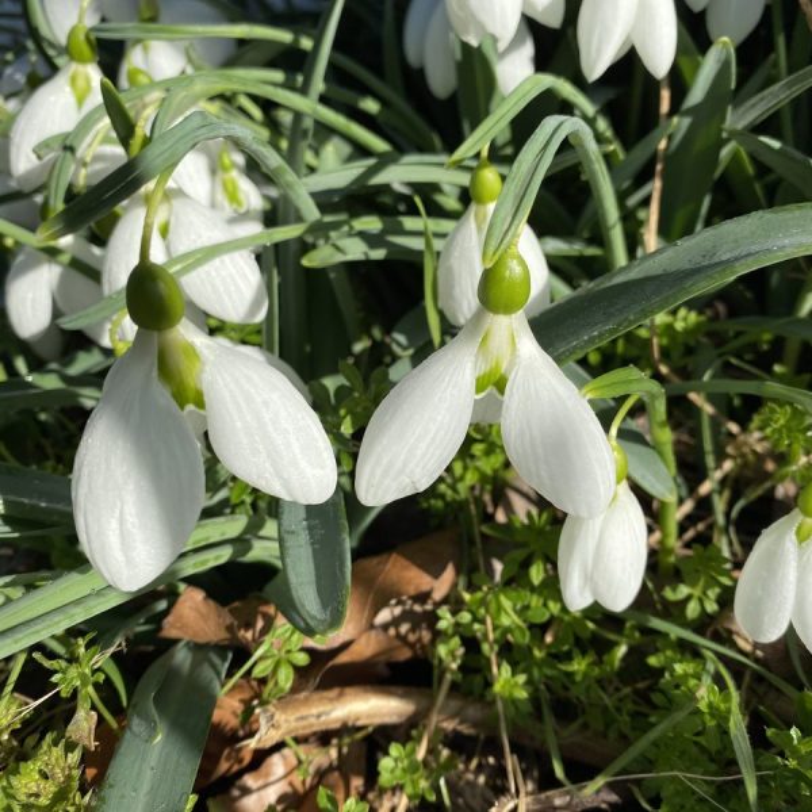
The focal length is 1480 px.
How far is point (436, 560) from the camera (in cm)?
25.5
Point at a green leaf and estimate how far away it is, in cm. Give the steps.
Location: (697, 142)
Endpoints: (670, 240), (726, 39)
Apparent size = sqrt((726 - 670)**2 + (240 - 39)**2) = 209 px
True size ~ 3.5 cm
Distance = focal length * true size / apparent size = 1480 * 3.5 / 209 = 24.8 cm
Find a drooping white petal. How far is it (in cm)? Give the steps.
Location: (137, 474)
Endpoints: (131, 590), (142, 330)
Apparent size = sqrt((142 - 131)**2 + (590 - 330)**2) = 260 px
True size ~ 2.9 cm
Distance = focal length * true size / apparent size = 1480 * 2.9 / 260 = 16.5 cm
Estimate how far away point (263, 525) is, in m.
0.23
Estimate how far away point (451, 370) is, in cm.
16.9
